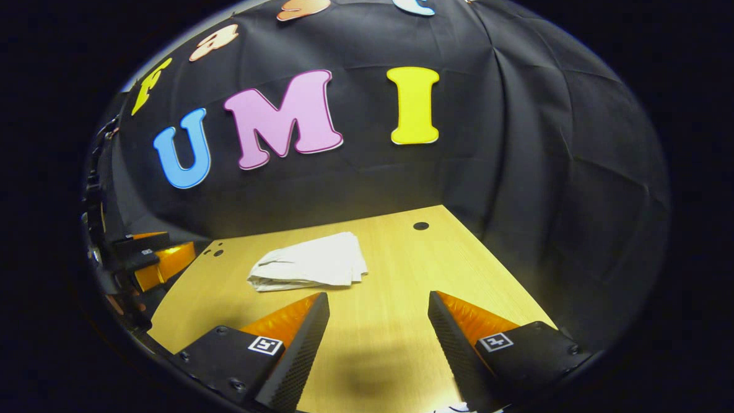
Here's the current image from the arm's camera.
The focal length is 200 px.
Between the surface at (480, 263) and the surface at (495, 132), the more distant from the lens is the surface at (495, 132).
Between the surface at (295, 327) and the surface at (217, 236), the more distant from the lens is the surface at (217, 236).
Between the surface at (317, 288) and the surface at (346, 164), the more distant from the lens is the surface at (346, 164).
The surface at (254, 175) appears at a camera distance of 24 inches.
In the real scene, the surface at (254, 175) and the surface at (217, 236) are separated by 18 inches, point to point.
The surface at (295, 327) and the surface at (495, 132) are 32 inches apart.
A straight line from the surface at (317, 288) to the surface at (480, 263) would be 16 inches long.
